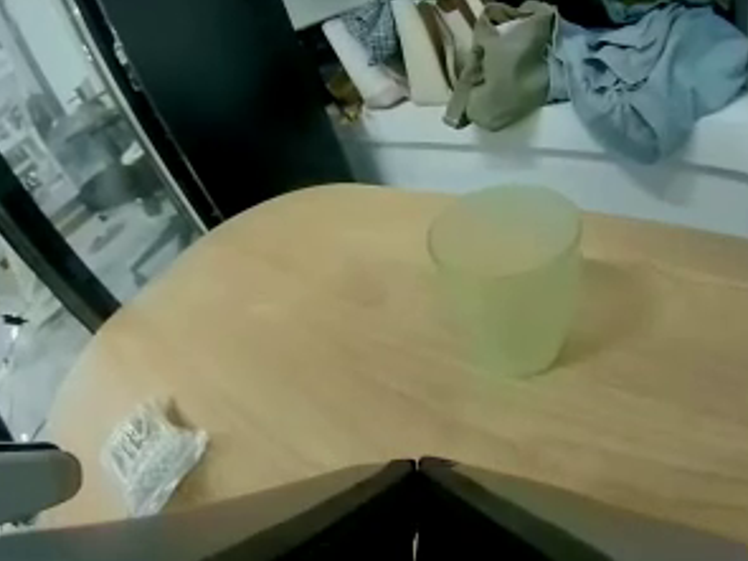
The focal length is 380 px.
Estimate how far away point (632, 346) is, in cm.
22.5
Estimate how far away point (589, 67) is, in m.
0.648
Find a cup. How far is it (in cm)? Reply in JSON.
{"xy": [526, 283], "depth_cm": 17.1}
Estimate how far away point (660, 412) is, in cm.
19.0
